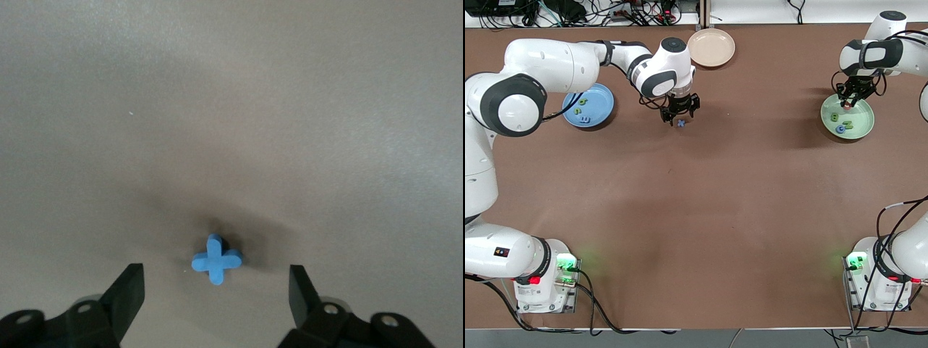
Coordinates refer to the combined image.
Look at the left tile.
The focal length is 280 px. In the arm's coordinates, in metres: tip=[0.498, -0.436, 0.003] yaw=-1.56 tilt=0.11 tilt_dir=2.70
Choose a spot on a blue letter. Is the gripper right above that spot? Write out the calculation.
Blue letter: pixel (216, 260)
Spot straight below the gripper: (216, 283)
Offset right in the image ≈ 0.001 m
Offset up in the image ≈ 0.014 m
Image right, in the arm's axes = (cos(yaw), sin(yaw)) = (cos(-1.56), sin(-1.56)) = (0.011, -1.000)
Image up, in the arm's axes = (-sin(yaw), cos(yaw)) = (1.000, 0.011)
Move = offset right · image right + offset up · image up = 0.001 · (0.011, -1.000) + 0.014 · (1.000, 0.011) = (0.014, -0.001) m
Target = tip + move = (0.498, -0.436) + (0.014, -0.001) = (0.512, -0.437) m
Length of the move = √(0.014² + (-0.001)²) = 0.014 m
Lined up (within 0.02 m)? 0.014 < 0.02, so yes
